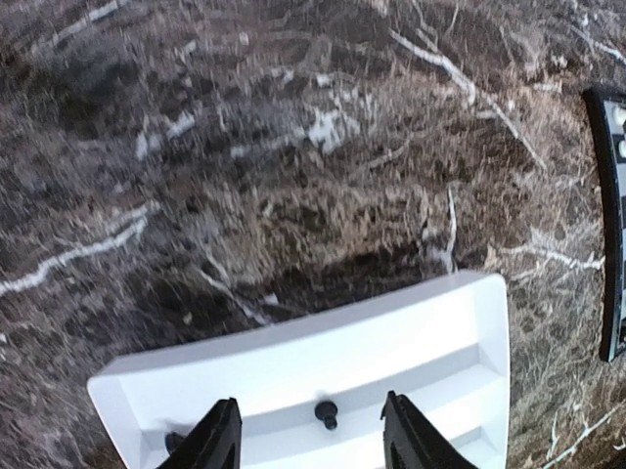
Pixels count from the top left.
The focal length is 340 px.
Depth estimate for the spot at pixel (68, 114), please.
Roughly 18.3 cm.
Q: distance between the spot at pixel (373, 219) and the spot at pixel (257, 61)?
About 12.8 cm apart.
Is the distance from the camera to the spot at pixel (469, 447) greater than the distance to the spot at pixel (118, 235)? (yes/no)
Yes.
